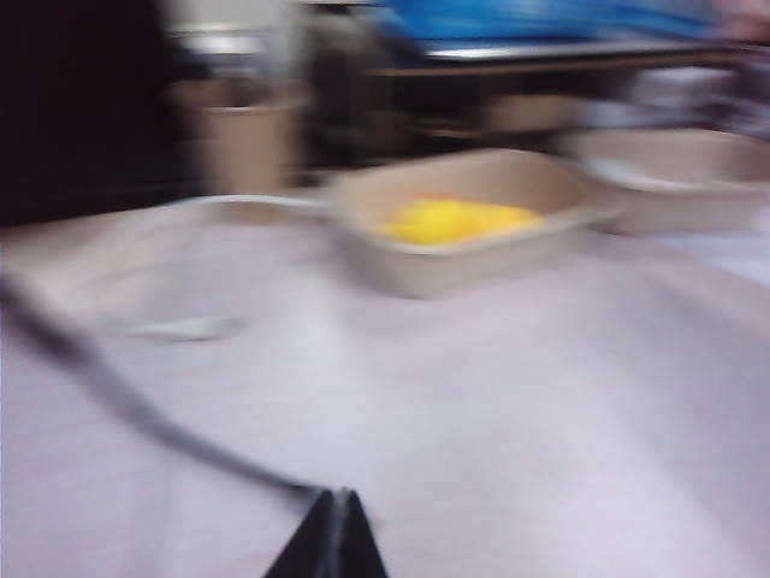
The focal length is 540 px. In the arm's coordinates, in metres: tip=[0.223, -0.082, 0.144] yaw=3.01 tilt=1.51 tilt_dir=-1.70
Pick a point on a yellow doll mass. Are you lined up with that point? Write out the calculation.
Yellow doll mass: at (450, 219)
Where the gripper would land if lowered straight down: below the picture
Error right in the picture ≈ 0.046 m
Error up in the picture ≈ 0.275 m
Picture right, in the arm's axes = (cos(yaw), sin(yaw)) = (cos(3.01), sin(3.01)) = (-0.991, 0.131)
Picture up, in the arm's axes = (-sin(yaw), cos(yaw)) = (-0.131, -0.991)
Move = error right × picture right + error up × picture up = 0.046 × (-0.991, 0.131) + 0.275 × (-0.131, -0.991) = (-0.082, -0.266) m
Target = tip + move = (0.223, -0.082) + (-0.082, -0.266) = (0.141, -0.348) m
Length of the move = √((-0.082)² + (-0.266)²) = 0.278 m
Lined up (within 0.02 m)? 0.278 ≥ 0.02, so no
